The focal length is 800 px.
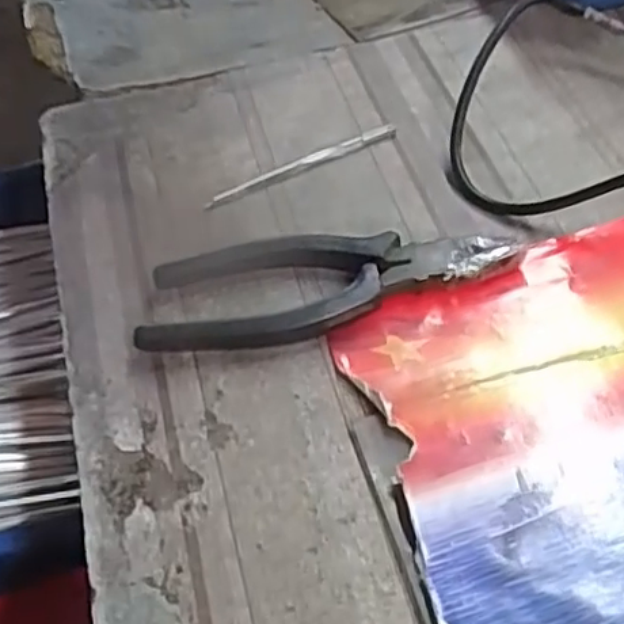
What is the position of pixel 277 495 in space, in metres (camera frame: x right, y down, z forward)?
(-0.012, 0.069, 0.307)

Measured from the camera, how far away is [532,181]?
398 mm

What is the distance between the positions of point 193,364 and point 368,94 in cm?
18.7

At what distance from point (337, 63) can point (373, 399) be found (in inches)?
9.11

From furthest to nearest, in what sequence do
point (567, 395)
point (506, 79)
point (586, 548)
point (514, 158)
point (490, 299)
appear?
point (506, 79) > point (514, 158) > point (490, 299) > point (567, 395) > point (586, 548)

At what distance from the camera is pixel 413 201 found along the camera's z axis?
39.5 centimetres

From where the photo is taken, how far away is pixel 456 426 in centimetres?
31.1

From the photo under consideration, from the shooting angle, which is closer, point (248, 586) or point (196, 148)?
point (248, 586)

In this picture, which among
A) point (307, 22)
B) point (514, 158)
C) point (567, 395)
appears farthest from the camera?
point (307, 22)

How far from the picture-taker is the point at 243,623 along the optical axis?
0.924 ft

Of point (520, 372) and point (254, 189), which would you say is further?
point (254, 189)

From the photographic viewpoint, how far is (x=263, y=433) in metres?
0.325

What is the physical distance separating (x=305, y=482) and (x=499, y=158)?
20.0cm

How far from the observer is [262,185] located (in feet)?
1.337

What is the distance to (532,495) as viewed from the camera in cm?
29.3

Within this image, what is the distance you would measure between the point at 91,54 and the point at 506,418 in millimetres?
332

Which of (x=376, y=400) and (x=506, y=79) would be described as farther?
(x=506, y=79)

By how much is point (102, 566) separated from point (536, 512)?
0.158 meters

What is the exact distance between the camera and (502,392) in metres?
0.320

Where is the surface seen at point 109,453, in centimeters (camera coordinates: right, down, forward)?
(-7.8, 5.5, 32.6)

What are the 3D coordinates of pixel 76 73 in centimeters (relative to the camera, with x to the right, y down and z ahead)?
(-13.2, -13.5, 47.2)

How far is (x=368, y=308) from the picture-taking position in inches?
13.65

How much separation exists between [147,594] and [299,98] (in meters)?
0.268
